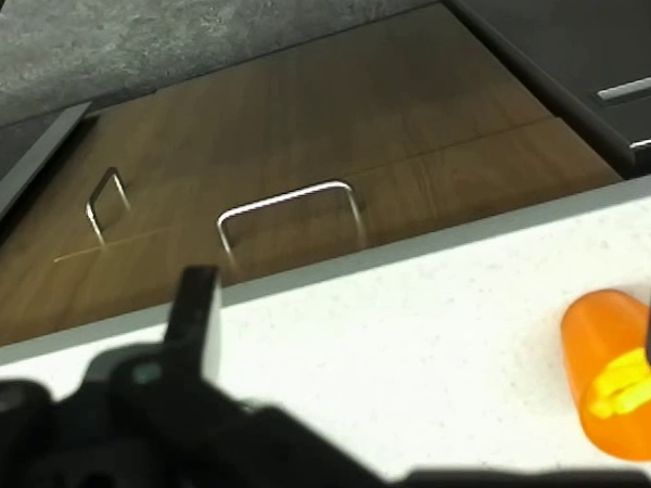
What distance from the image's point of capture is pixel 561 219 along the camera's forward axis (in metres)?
0.48

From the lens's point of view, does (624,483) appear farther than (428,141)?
No

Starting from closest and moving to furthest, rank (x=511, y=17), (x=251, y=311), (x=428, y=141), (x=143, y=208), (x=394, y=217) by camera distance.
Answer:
(x=251, y=311) < (x=394, y=217) < (x=428, y=141) < (x=143, y=208) < (x=511, y=17)

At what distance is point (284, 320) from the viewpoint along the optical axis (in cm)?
50.7

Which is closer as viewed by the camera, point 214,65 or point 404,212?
point 404,212

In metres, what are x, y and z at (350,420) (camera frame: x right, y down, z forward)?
(0.016, 0.117, 0.543)

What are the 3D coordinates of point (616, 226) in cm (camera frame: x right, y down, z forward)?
(17.0, -1.1, 47.9)

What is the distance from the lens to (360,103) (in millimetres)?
852

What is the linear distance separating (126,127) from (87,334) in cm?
62.7

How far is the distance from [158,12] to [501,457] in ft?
3.24

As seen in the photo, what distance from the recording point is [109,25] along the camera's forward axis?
1.30 metres

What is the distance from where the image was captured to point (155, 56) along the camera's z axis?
132.3 cm

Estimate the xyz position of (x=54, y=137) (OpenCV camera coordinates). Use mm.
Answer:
(-369, -145, 1055)

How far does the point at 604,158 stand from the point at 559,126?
2.78 inches

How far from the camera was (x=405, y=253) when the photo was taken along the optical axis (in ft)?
1.63

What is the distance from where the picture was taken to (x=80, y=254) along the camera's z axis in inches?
27.55

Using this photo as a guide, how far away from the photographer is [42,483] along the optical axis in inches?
4.21

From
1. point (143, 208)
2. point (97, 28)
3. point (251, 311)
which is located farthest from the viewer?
point (97, 28)

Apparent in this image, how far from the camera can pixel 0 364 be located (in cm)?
52.3

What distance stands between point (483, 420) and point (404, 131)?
28.6 centimetres

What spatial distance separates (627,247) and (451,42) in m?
0.54

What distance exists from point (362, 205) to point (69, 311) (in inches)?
9.28

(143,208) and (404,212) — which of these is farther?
(143,208)
